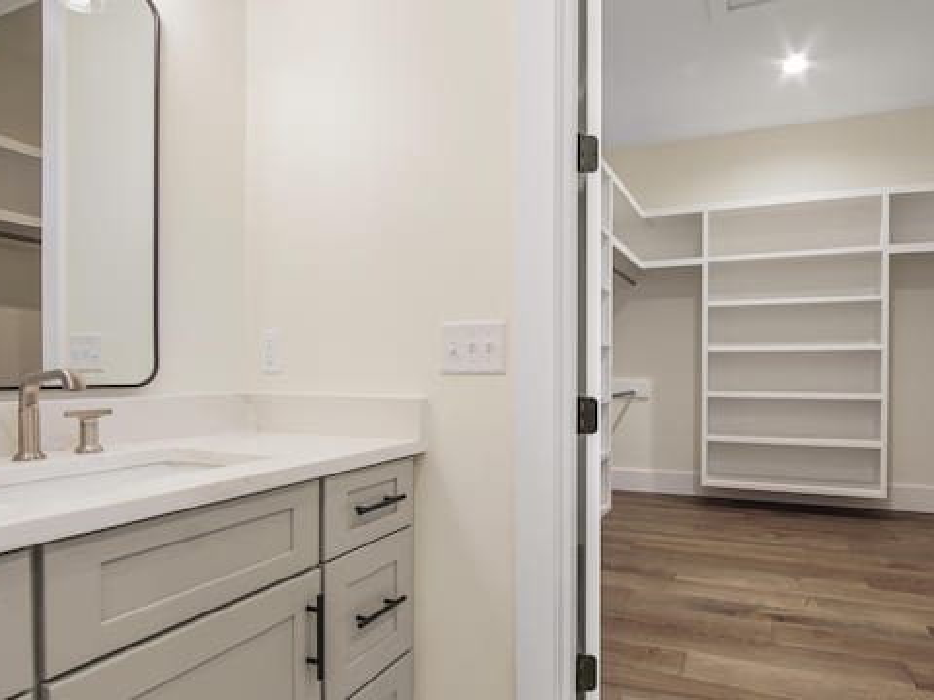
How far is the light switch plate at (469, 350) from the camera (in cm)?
139.2
